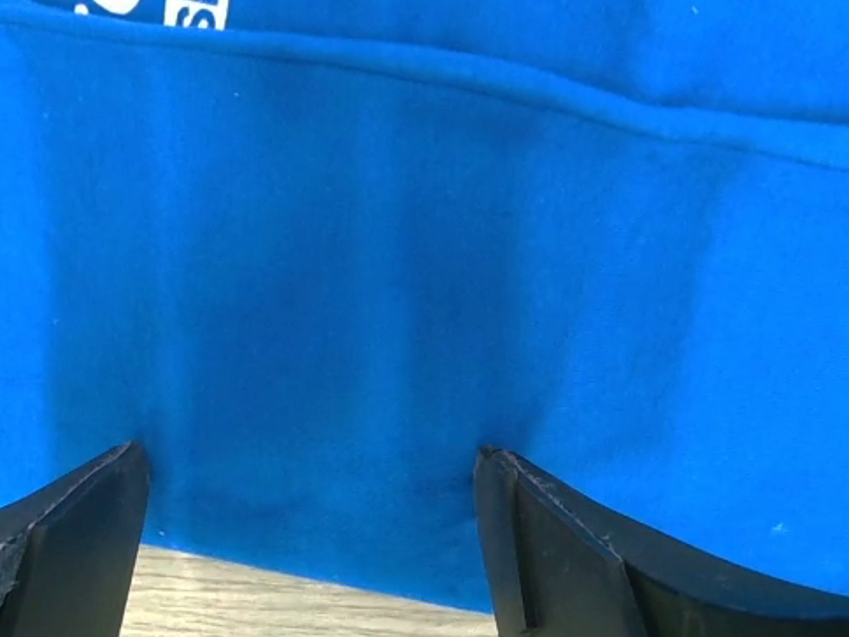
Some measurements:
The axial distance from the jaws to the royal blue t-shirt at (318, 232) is 34 millimeters.
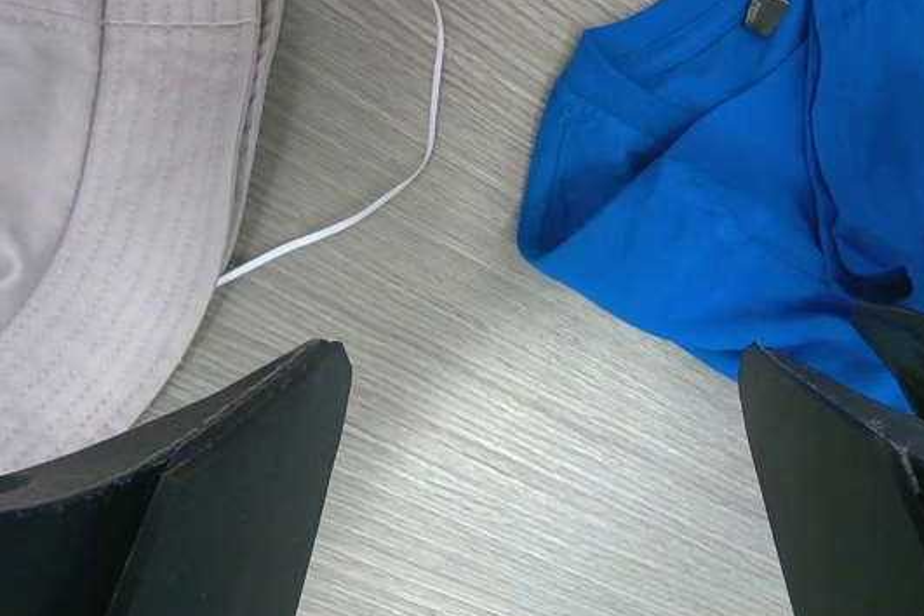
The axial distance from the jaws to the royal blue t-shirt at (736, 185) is 115 millimeters.
